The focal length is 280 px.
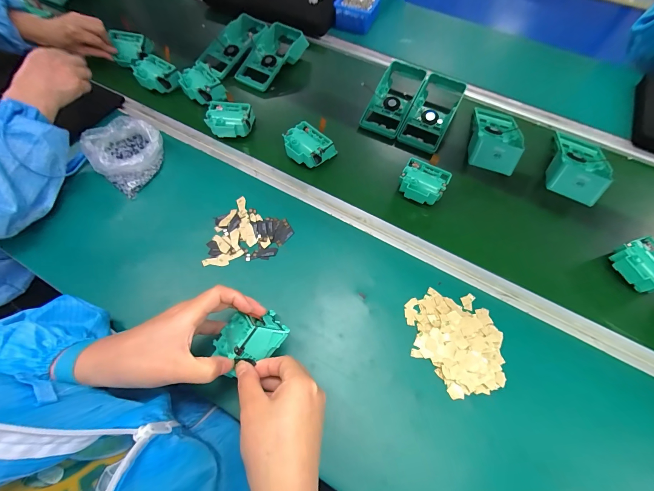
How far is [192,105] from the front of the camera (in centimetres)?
58.4

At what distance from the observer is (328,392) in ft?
1.13

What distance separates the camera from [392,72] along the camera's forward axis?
621 mm

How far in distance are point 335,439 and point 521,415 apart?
22.3 centimetres

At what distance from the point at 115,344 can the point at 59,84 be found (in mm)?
441

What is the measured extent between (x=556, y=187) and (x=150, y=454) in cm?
65.2

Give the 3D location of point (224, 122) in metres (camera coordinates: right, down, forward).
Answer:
(-0.187, -0.224, 0.521)

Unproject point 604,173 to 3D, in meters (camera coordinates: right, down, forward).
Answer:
(0.481, -0.124, 0.493)

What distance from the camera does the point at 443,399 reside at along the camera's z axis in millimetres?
346

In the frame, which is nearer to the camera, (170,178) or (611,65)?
(170,178)

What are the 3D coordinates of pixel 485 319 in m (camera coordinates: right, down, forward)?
(0.220, 0.102, 0.393)

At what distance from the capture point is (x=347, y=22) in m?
0.76

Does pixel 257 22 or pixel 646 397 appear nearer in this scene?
pixel 646 397

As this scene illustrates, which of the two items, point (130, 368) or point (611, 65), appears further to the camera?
point (611, 65)

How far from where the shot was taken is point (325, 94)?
62.3 cm

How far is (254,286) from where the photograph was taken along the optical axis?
402 millimetres

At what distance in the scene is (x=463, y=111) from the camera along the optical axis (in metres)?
0.61

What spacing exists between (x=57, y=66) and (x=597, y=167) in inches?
36.47

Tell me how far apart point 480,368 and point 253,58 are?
740 millimetres

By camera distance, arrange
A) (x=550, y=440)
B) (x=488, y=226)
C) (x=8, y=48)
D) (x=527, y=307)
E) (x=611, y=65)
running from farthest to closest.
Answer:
(x=611, y=65), (x=8, y=48), (x=488, y=226), (x=527, y=307), (x=550, y=440)

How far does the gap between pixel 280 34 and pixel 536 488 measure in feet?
3.02

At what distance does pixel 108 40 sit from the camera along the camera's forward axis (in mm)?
571

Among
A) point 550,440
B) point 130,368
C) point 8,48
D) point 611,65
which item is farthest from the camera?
point 611,65
